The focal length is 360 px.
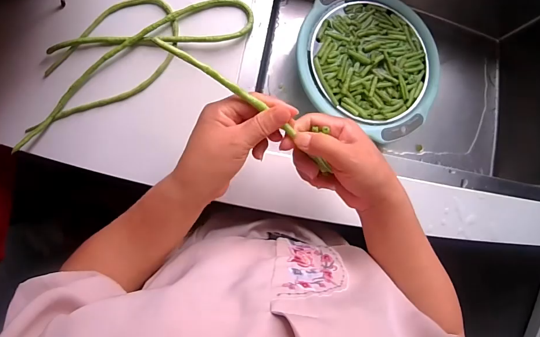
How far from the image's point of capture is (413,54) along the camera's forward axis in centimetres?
58.0

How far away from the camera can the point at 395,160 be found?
0.451 metres

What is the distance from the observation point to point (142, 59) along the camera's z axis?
41.5cm

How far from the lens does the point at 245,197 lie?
17.56 inches

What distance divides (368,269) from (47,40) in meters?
0.499

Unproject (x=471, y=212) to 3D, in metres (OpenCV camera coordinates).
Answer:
(0.291, 0.070, 0.455)

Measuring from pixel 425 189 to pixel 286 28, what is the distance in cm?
39.6

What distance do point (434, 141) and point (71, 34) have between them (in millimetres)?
677

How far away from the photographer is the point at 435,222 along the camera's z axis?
45.2cm

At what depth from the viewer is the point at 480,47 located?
0.715 metres

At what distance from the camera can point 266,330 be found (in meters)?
0.225

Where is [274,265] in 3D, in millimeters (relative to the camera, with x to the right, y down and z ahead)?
(5, 88, 317)

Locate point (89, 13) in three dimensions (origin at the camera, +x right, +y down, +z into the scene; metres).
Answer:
(-0.246, -0.209, 0.410)

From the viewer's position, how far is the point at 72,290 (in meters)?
0.258

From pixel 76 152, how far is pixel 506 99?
2.755ft

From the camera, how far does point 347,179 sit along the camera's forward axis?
32.2 cm

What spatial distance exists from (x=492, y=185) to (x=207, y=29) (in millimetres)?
463
